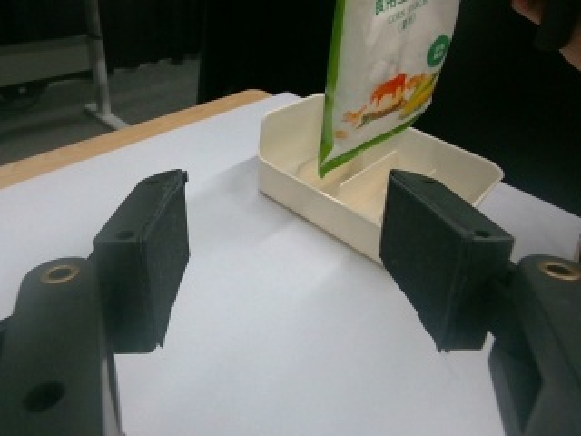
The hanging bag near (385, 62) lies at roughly 12 inches from the camera.
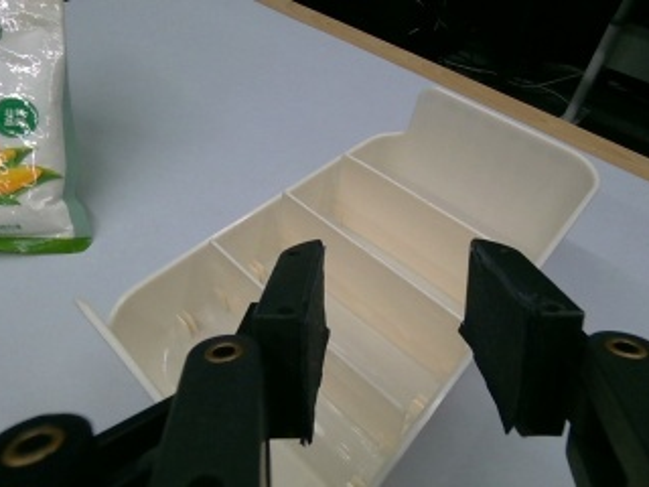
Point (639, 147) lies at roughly 60 inches from the camera.
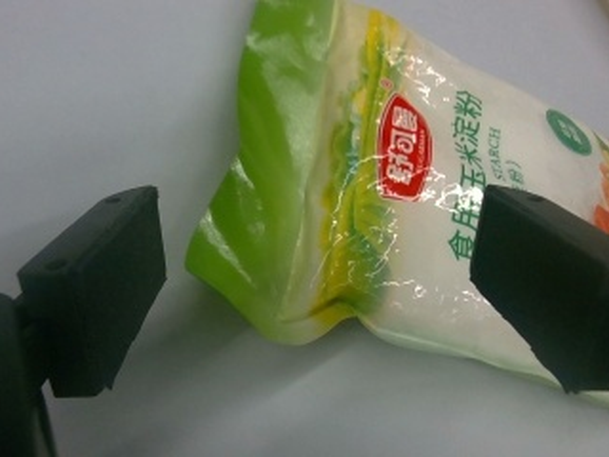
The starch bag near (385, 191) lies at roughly 5 inches from the camera.
